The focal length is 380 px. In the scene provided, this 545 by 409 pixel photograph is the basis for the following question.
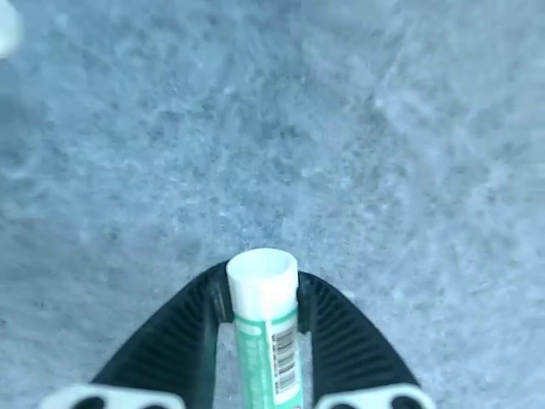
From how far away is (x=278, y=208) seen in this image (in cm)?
15.1

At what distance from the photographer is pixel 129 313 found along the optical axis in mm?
169

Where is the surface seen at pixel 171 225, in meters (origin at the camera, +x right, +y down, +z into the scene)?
(-0.044, 0.008, 0.154)

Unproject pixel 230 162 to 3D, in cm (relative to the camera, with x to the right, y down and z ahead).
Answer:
(-1.9, -1.6, 14.5)

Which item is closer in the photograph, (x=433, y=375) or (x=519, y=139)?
(x=519, y=139)

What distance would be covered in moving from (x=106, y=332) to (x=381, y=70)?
15.8cm

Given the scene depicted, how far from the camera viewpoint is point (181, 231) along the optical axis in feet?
0.507

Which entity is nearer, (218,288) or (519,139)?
(218,288)

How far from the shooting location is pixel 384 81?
13.4 centimetres

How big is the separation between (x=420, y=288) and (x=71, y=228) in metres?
0.145

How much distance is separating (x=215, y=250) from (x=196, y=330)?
63 millimetres

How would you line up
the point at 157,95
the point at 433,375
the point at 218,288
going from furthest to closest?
the point at 433,375 > the point at 157,95 > the point at 218,288

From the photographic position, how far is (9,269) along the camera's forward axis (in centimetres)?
16.1

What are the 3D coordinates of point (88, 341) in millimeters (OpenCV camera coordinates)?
(-87, 62, 175)

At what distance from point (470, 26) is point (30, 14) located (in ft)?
0.479

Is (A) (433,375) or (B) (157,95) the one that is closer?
(B) (157,95)

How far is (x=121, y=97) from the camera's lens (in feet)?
0.447

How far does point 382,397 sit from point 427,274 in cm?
9.5

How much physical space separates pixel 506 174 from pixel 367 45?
7.2cm

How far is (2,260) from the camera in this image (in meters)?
0.158

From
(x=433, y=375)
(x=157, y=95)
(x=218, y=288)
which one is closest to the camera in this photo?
(x=218, y=288)

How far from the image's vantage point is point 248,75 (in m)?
0.133

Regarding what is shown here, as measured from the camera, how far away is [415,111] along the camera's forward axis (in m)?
0.137
